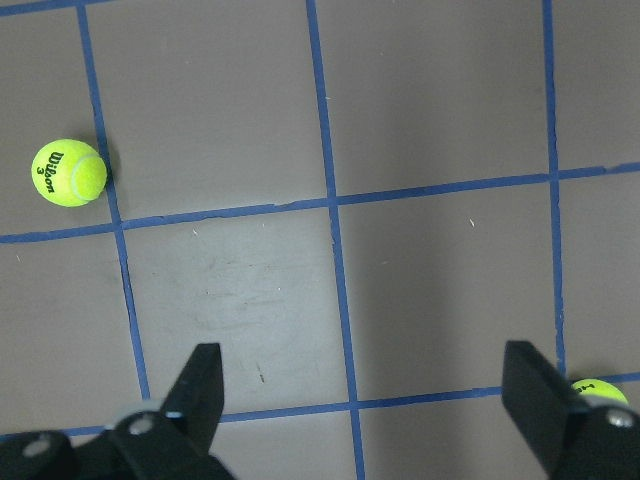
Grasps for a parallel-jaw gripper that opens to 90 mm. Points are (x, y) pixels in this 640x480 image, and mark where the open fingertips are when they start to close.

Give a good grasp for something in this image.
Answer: [[69, 128], [75, 216]]

